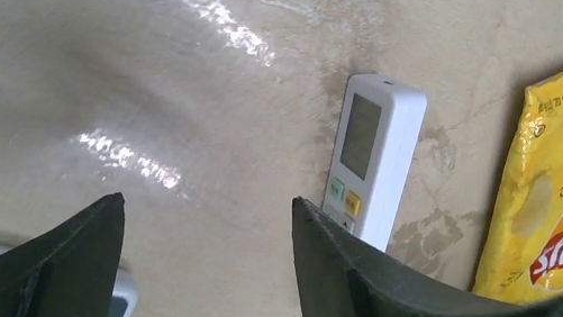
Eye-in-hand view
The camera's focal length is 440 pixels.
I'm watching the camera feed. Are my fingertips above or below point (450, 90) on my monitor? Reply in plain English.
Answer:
In the photo, the fingertips are below point (450, 90).
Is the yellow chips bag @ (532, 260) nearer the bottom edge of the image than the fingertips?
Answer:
Yes.
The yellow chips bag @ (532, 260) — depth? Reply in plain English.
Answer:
I'd estimate 12.8 inches.
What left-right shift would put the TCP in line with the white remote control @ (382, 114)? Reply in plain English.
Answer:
My estimate is 3.0 inches to the right.
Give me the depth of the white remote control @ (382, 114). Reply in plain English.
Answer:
7.6 inches, roughly.
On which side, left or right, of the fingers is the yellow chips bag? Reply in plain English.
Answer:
Right for the yellow chips bag.
